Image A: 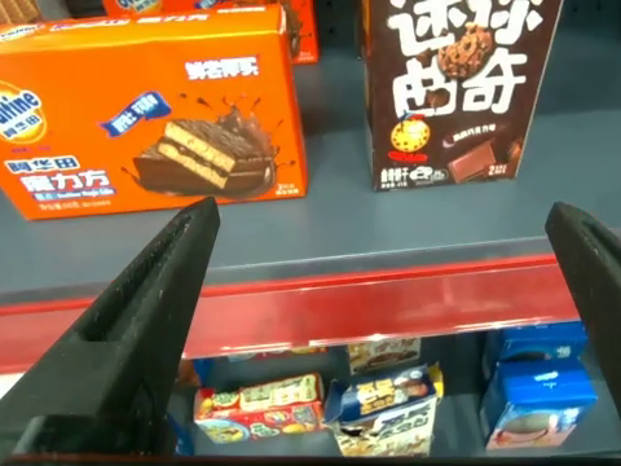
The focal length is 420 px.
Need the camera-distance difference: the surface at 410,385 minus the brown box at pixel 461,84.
~23.7 cm.

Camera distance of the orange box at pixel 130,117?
~23.1 cm.

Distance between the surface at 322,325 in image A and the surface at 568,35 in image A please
~38.8 cm.

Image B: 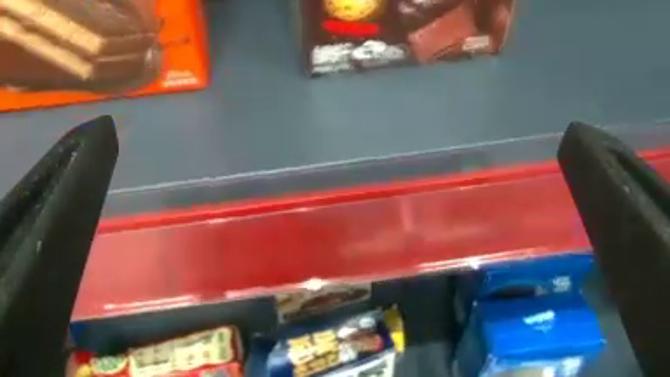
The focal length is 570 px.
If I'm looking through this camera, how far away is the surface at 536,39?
~27.2 cm.

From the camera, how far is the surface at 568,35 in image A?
~39.7 cm.

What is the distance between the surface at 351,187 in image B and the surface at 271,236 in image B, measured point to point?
~3.6 cm.

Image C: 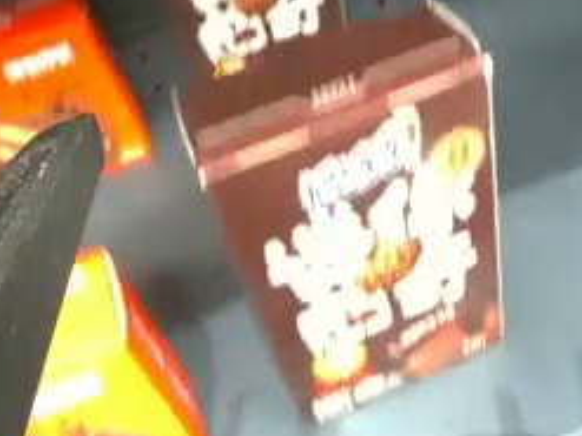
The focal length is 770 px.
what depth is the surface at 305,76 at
~22.5 cm.

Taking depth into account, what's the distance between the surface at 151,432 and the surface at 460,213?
~13.6 cm.

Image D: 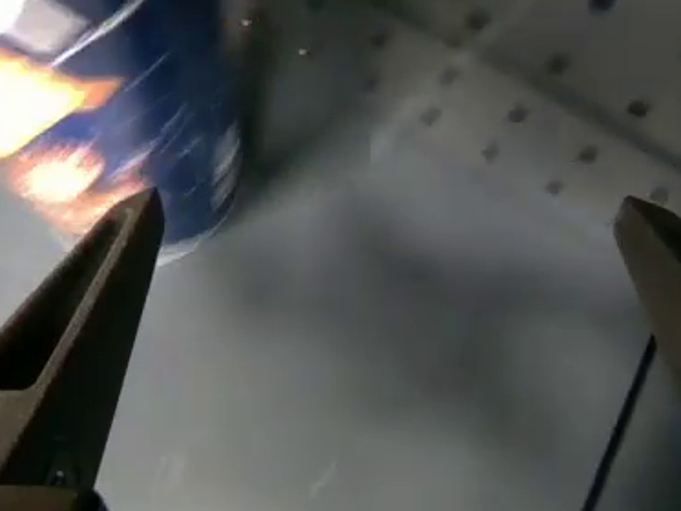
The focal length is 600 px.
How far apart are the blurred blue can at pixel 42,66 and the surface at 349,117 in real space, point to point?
~13.8 cm.

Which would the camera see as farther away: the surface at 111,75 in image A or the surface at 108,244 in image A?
The surface at 108,244 in image A.

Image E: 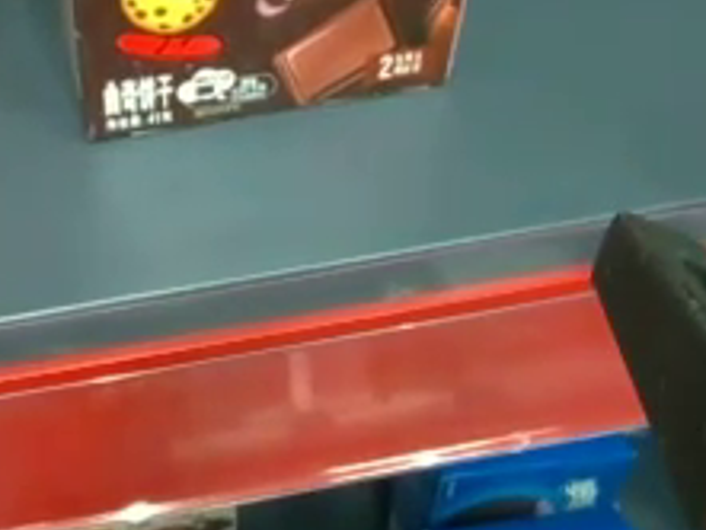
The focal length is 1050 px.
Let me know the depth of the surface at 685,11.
~30.7 cm.

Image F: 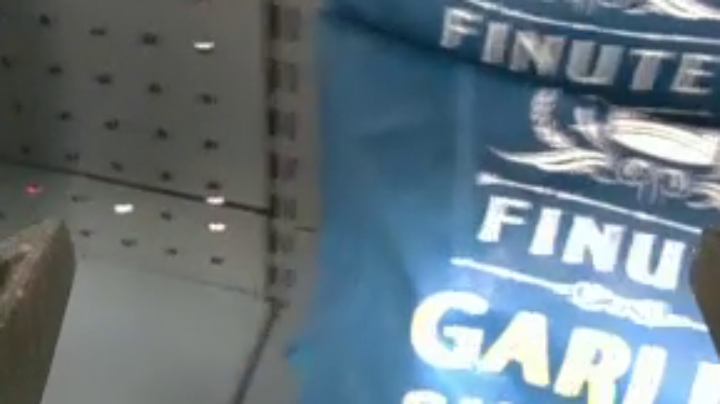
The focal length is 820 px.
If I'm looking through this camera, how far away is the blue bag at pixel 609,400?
~21.6 cm.

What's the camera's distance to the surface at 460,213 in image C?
~25.5 cm.

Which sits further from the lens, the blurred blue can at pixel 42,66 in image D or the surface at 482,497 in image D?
The surface at 482,497 in image D.

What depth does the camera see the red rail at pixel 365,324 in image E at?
~22.8 cm.

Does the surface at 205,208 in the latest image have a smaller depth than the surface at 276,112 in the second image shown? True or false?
False.

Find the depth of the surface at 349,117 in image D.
~23.4 cm.

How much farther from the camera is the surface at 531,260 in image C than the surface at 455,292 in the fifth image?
11.6 cm.

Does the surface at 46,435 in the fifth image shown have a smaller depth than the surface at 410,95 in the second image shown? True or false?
True.

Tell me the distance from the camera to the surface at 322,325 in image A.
~23.4 cm.

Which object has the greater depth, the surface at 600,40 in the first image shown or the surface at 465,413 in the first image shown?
The surface at 465,413 in the first image shown.

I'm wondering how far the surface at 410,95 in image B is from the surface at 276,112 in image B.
~5.8 cm.

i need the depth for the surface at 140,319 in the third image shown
~27.5 cm.

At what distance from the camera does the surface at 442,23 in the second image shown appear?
~24.0 cm.

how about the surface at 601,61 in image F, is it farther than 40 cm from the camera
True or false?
False.

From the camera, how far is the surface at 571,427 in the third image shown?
~30.0 cm.

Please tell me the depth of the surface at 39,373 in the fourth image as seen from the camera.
~8.3 cm.

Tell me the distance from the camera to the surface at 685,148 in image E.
~27.0 cm.

